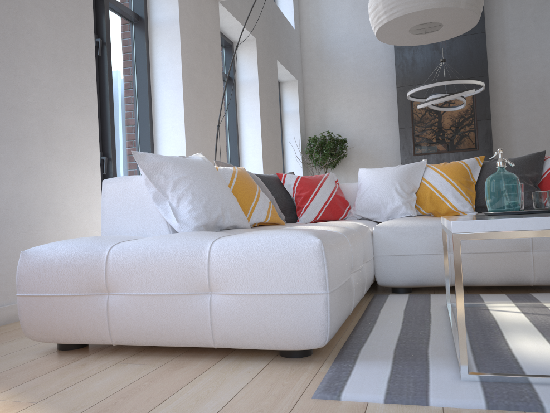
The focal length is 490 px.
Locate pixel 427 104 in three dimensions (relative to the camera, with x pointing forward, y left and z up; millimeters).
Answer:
(6515, -2011, 1343)

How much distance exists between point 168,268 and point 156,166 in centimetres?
71

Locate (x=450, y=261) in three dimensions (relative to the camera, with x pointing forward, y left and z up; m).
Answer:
(2.72, -0.97, -0.30)

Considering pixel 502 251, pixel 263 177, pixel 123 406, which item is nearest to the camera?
pixel 123 406

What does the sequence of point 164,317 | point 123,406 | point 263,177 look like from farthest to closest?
point 263,177, point 164,317, point 123,406

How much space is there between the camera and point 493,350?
1607 mm

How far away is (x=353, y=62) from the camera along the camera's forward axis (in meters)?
9.27

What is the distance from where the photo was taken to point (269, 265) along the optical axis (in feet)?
5.30

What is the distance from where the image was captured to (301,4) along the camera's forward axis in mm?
9574

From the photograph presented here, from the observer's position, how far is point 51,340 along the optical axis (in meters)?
1.90

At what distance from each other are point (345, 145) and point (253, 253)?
754cm

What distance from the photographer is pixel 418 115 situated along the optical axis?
8.59 meters

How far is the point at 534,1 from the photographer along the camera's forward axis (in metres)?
8.38

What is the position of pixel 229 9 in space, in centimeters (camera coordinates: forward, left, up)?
(601, 55, 239)

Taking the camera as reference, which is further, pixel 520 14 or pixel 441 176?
pixel 520 14

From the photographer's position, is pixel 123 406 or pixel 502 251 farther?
pixel 502 251

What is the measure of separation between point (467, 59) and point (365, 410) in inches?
329

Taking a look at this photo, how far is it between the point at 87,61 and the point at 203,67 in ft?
6.34

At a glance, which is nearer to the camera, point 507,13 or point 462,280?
point 462,280

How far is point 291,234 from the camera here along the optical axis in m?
1.66

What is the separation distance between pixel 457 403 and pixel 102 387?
101cm

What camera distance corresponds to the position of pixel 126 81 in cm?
462

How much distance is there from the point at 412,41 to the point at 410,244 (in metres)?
1.18
